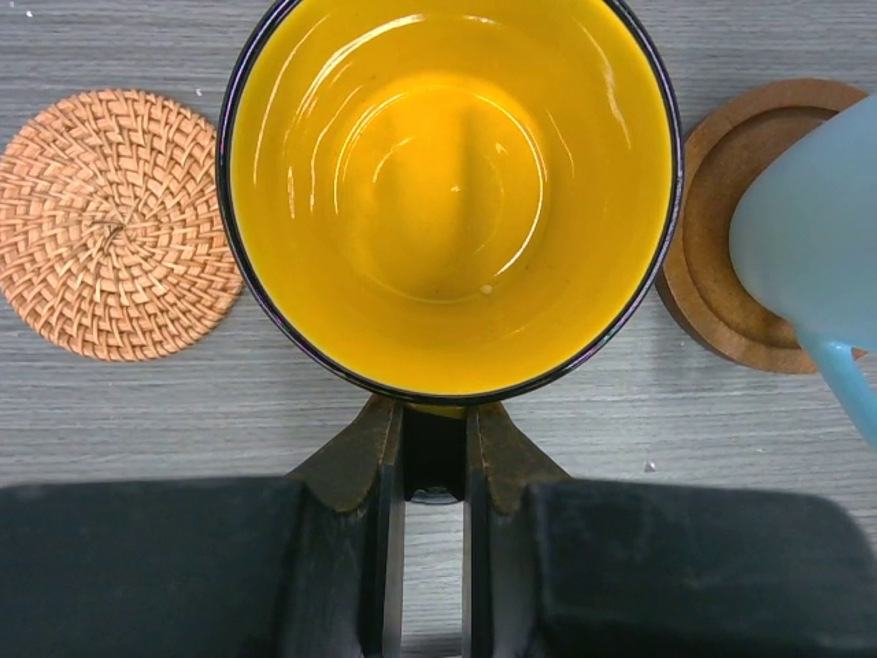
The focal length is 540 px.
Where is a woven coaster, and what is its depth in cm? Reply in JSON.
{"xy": [117, 263], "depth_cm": 19.3}
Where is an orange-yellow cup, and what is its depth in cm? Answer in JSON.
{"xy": [448, 181], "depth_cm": 13.1}
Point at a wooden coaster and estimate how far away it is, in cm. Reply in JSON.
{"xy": [747, 133], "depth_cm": 19.7}
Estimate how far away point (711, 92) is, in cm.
20.4
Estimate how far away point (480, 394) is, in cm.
10.8
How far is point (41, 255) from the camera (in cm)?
19.2
